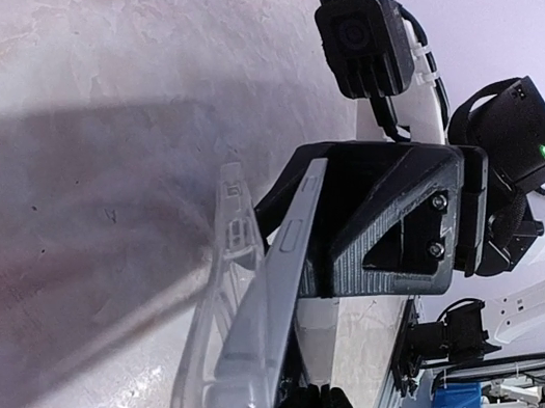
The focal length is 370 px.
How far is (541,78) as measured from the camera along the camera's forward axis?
51.7 centimetres

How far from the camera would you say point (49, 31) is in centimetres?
12.7

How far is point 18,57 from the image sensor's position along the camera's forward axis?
0.11 meters

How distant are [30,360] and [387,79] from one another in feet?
0.59

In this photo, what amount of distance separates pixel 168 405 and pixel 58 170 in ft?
0.36

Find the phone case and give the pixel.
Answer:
[217, 315]

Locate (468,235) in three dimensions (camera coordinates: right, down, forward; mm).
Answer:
(92, 14, 154)

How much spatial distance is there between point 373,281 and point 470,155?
0.261 feet

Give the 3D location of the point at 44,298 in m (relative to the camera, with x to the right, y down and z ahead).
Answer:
(-0.080, 0.032, 0.109)

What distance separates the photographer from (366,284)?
0.13m

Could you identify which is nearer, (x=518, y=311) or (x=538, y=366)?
(x=518, y=311)

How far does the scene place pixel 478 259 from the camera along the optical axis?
0.529 ft

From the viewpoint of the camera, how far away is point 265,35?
1.048ft

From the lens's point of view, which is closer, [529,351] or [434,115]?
[434,115]

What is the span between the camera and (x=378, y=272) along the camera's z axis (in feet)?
0.45

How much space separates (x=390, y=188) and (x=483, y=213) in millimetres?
65

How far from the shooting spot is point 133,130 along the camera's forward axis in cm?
16.4

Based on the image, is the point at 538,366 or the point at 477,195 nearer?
the point at 477,195
